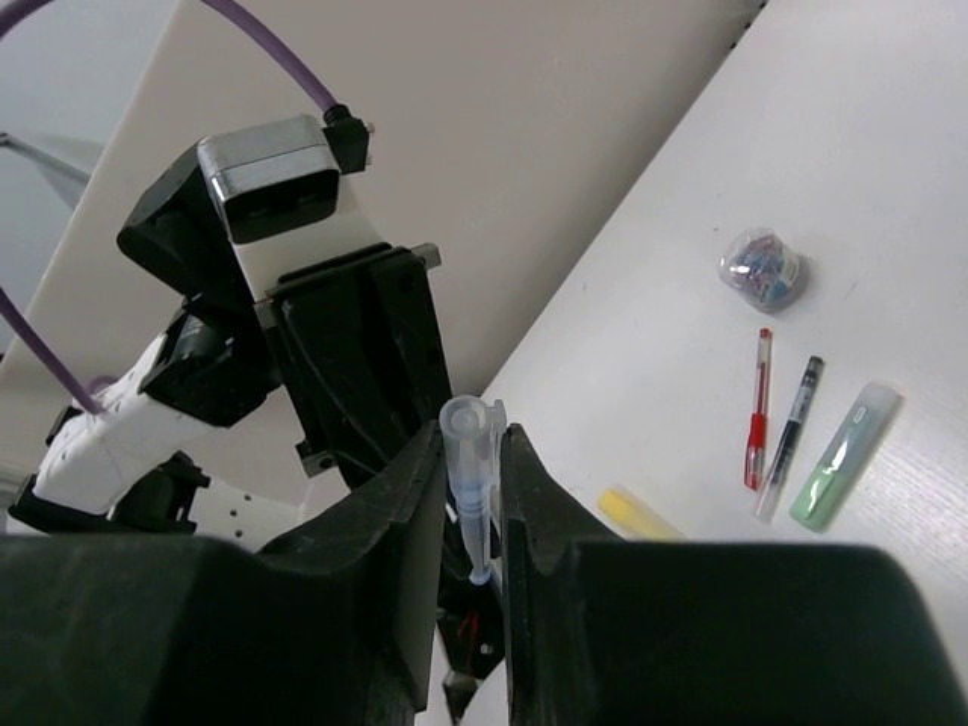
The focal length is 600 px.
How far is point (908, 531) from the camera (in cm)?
39.0
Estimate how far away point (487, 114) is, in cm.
75.5
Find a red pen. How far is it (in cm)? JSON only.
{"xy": [758, 422], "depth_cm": 50.7}
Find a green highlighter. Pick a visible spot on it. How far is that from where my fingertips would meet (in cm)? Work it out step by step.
Where the fingertips would meet: at (473, 435), depth ≈ 14.9 cm
Green highlighter: at (855, 442), depth ≈ 43.4 cm
Ahead = object depth − fingertip depth = 43.4 − 14.9 = 28.5 cm
Right of the fingertips ≈ 27.0 cm
Down from the fingertips ≈ 4.3 cm
Straight-line distance = √(ahead² + right² + down²) = √(28.5² + 27.0² + 4.3²) = 39.5 cm
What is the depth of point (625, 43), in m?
0.77
